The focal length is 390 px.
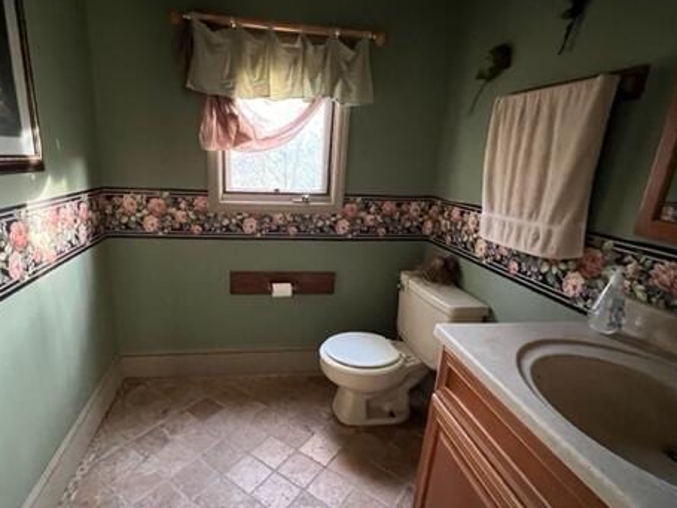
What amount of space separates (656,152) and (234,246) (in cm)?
176

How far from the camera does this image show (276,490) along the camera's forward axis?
154cm

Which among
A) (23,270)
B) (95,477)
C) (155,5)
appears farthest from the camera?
(155,5)

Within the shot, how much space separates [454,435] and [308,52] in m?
1.75

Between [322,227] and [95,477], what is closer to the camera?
[95,477]

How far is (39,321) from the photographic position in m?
1.31

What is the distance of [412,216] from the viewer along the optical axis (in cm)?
232

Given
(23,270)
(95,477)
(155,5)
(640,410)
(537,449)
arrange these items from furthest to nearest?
(155,5) → (95,477) → (23,270) → (640,410) → (537,449)

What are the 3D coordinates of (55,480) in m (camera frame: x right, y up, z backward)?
(-1.09, -0.87, -1.36)

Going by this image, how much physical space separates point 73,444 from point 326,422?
1.16 m

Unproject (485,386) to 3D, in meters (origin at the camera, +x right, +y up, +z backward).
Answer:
(0.34, -0.31, -0.93)

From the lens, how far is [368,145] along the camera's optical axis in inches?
85.6

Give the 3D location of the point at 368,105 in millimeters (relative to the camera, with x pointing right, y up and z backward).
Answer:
(140, 780, -2112)

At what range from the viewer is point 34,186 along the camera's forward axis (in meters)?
1.30

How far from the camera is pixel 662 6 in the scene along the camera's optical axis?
1.18 metres

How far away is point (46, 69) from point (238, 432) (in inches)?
68.8

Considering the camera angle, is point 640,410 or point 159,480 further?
point 159,480

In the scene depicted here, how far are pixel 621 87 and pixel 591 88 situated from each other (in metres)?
0.07

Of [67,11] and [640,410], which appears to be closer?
[640,410]

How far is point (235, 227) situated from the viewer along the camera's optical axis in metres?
2.10

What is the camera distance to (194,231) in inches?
81.0

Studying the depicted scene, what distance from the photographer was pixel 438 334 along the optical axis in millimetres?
1117

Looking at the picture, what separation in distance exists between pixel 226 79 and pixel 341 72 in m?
0.56
